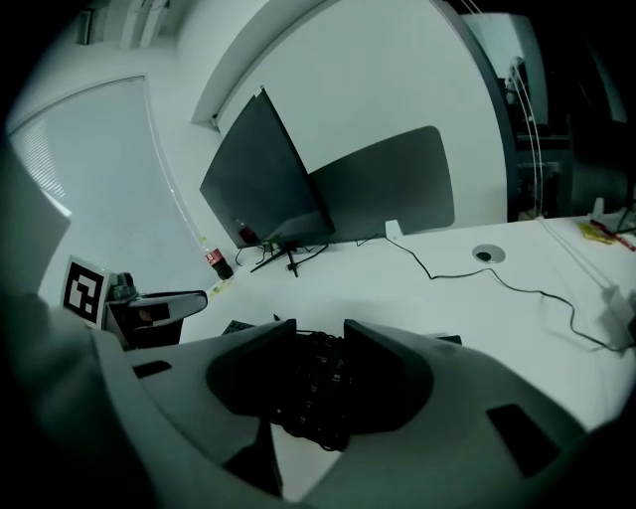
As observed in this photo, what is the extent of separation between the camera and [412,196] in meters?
0.313

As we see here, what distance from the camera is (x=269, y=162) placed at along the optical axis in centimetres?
31.7

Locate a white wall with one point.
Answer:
(378, 89)

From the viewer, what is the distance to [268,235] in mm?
510

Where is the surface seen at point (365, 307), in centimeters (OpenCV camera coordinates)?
(8.0, 10.1, 24.9)

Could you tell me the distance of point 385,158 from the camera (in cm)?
29.8

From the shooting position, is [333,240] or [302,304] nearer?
[302,304]

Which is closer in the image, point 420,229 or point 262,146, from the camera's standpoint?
point 262,146

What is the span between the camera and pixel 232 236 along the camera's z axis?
2.281 ft

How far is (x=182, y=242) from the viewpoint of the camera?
0.689 metres

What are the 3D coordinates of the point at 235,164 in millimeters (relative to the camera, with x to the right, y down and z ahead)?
(-248, -253, 375)

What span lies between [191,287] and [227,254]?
29.1 cm

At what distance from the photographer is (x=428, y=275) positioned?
239 millimetres

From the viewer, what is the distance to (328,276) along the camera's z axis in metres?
0.381

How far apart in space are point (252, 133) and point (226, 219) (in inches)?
17.91

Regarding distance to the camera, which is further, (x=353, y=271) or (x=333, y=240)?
(x=333, y=240)

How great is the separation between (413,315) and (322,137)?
65.6 cm

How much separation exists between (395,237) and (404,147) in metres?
0.225
